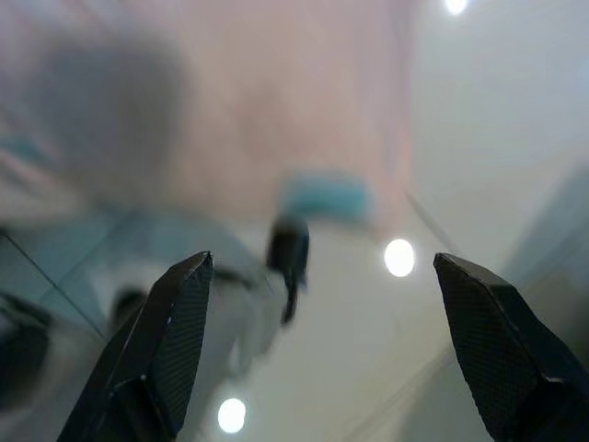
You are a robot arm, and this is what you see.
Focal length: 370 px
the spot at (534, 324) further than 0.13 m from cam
Nope
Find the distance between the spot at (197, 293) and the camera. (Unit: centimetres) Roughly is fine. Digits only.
10
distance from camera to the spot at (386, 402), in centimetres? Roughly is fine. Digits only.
65
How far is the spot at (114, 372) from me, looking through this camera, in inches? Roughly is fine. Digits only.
3
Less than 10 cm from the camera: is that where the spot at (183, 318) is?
Yep
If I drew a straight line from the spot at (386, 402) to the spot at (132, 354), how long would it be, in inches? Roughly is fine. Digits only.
27
